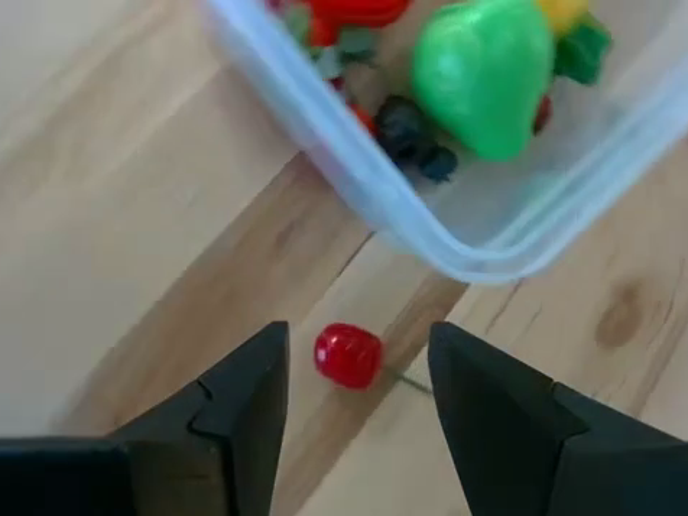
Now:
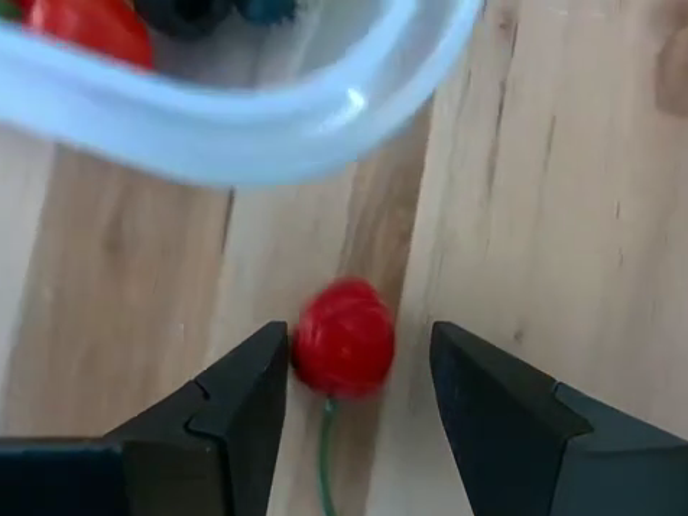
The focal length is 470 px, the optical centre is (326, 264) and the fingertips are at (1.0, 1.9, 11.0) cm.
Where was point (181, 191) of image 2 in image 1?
[336, 226]
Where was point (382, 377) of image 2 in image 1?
[365, 387]
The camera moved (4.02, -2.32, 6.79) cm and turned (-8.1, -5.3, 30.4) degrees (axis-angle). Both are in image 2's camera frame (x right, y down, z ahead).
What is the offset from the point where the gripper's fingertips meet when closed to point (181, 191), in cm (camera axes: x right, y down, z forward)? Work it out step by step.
In image 1: (336, 226)
Lens distortion: small
With the camera's turn undone = (336, 226) rotated by (8.1, 5.3, -30.4) degrees = (340, 149)
Parallax in x = 340 - 181 = 159 px
Pixels from centre = 340 - 326 = 14 px
Depth = (focal length × move right - pixels from centre × move ahead) / parallax = (470 × 4.02 - 14 × 6.79) / 159 = (1889.4 - 95.06) / 159 = 1794.34 / 159 = 11.3 cm
Right of the camera = (x - centre x) × depth / focal length = (181 - 326) × 11.3 / 470 = -3.5 cm
Down from the camera = (y - centre y) × depth / focal length = (191 - 264) × 11.3 / 470 = -1.8 cm
Offset = (right, down, depth) - fingertips = (-3.5, -1.8, 11.3) - (1.0, 1.9, 11.0) = (-4.5, -3.7, 0.3) cm
Between the fingers? no
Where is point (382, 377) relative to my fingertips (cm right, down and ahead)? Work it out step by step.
In image 1: (365, 387)
Lens distortion: small
With the camera's turn undone = (365, 387) rotated by (8.1, 5.3, -30.4) degrees = (446, 275)
Parallax in y = 275 - 377 = -102 px
Pixels from centre = 275 - 264 = 11 px
Depth = (focal length × move down - pixels from centre × move ahead) / parallax = (470 × (-2.32) - 11 × 6.79) / (-102) = (-1090.4 - 74.69) / (-102) = -1165.09 / (-102) = 11.4 cm
Right of the camera = (x - centre x) × depth / focal length = (382 - 326) × 11.4 / 470 = 1.4 cm
Down from the camera = (y - centre y) × depth / focal length = (377 - 264) × 11.4 / 470 = 2.7 cm
Offset = (right, down, depth) - fingertips = (1.4, 2.7, 11.4) - (1.0, 1.9, 11.0) = (0.4, 0.8, 0.4) cm
Between the fingers? yes
